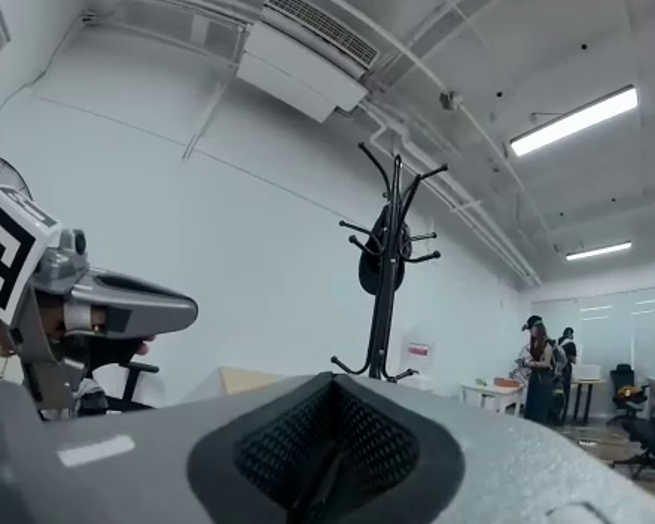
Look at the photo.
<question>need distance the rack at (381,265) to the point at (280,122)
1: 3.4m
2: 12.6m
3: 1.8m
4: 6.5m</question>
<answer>3</answer>
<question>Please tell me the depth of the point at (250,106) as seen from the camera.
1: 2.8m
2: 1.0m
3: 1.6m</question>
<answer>3</answer>
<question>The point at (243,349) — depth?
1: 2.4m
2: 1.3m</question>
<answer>2</answer>
